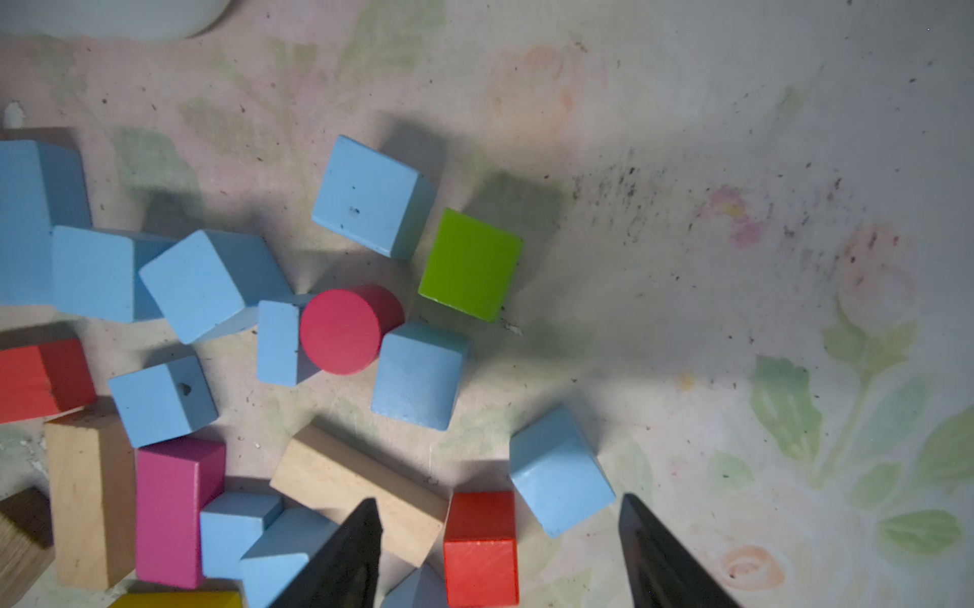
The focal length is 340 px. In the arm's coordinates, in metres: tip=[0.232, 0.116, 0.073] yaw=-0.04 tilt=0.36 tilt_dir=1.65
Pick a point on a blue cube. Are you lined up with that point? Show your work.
Blue cube: pixel (558, 470)
Spot straight below the gripper: (500, 416)
Gap right in the image ≈ 0.023 m
Gap up in the image ≈ -0.007 m
Image right, in the arm's axes = (cos(yaw), sin(yaw)) = (cos(-0.04), sin(-0.04)) = (0.999, -0.040)
Image up, in the arm's axes = (-sin(yaw), cos(yaw)) = (0.040, 0.999)
Move = gap right × image right + gap up × image up = 0.023 × (0.999, -0.040) + (-0.007) × (0.040, 0.999) = (0.023, -0.008) m
New position = tip + move = (0.232, 0.116) + (0.023, -0.008) = (0.255, 0.108) m
Distance to move = √(0.023² + (-0.008)²) = 0.024 m
Lined up (within 0.02 m)? 0.024 ≥ 0.02, so no
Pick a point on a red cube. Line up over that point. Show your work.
Red cube: pixel (480, 541)
Spot straight below the gripper: (500, 416)
Gap right in the image ≈ -0.007 m
Gap up in the image ≈ -0.036 m
Image right, in the arm's axes = (cos(yaw), sin(yaw)) = (cos(-0.04), sin(-0.04)) = (0.999, -0.040)
Image up, in the arm's axes = (-sin(yaw), cos(yaw)) = (0.040, 0.999)
Move = gap right × image right + gap up × image up = -0.007 × (0.999, -0.040) + (-0.036) × (0.040, 0.999) = (-0.008, -0.036) m
New position = tip + move = (0.232, 0.116) + (-0.008, -0.036) = (0.224, 0.080) m
Distance to move = √((-0.008)² + (-0.036)²) = 0.037 m
Lined up before moving (within 0.02 m)? 0.037 ≥ 0.02, so no
